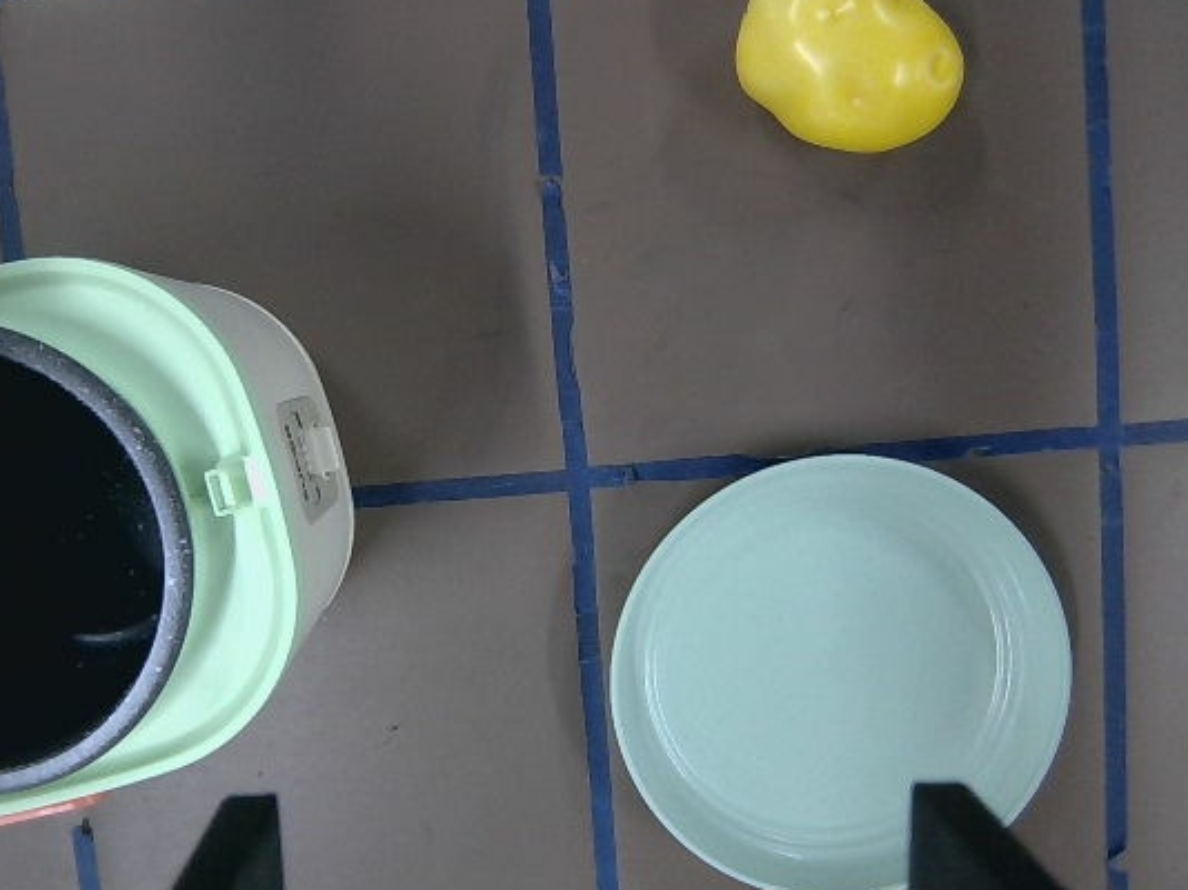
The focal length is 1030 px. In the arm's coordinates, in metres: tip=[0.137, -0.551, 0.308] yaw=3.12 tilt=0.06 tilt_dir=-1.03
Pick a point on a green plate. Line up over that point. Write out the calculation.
Green plate: at (842, 637)
Spot straight below the gripper: (564, 536)
Gap right in the image ≈ 0.125 m
Gap up in the image ≈ -0.047 m
Image right, in the arm's axes = (cos(yaw), sin(yaw)) = (cos(3.12), sin(3.12)) = (-1.000, 0.022)
Image up, in the arm's axes = (-sin(yaw), cos(yaw)) = (-0.022, -1.000)
Move = gap right · image right + gap up · image up = 0.125 · (-1.000, 0.022) + (-0.047) · (-0.022, -1.000) = (-0.124, 0.050) m
Goal = tip + move = (0.137, -0.551) + (-0.124, 0.050) = (0.013, -0.501) m
Length of the move = √((-0.124)² + 0.050²) = 0.134 m
Lined up to begin with (within 0.02 m)? 0.134 ≥ 0.02, so no
